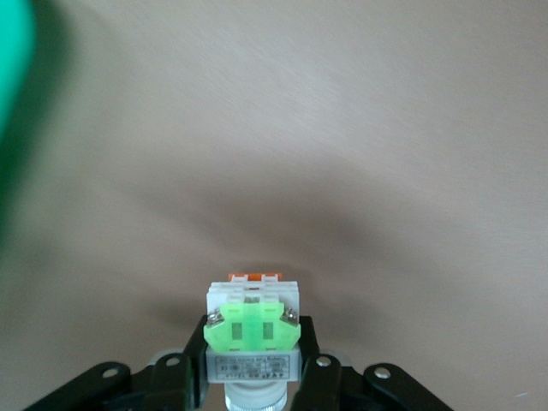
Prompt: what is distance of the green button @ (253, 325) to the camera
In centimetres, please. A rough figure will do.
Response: The green button @ (253, 325) sits about 13 cm away.

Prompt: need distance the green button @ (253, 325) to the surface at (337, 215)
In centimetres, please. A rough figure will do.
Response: Just about 8 cm.

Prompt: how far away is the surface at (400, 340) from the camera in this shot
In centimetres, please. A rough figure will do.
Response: Approximately 19 cm.

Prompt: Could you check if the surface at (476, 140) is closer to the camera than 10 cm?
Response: No.

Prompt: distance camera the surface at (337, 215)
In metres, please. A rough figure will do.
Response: Approximately 0.18 m.

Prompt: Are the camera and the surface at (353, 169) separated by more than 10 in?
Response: No.

